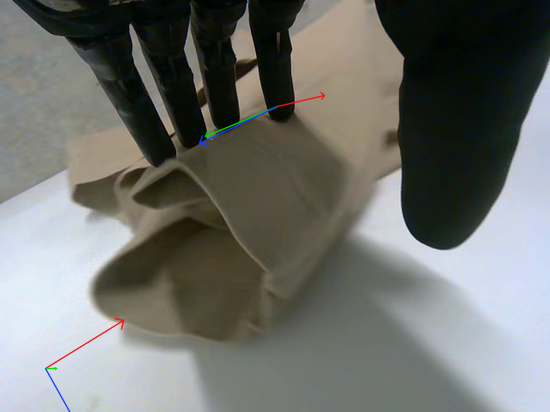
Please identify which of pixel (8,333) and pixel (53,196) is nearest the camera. pixel (8,333)
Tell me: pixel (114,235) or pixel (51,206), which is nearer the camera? pixel (114,235)
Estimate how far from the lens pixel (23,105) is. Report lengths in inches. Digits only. 21.6
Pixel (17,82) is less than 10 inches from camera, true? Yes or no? no
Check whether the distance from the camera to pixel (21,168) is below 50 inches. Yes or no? yes
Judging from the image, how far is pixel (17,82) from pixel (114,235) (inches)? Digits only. 17.8
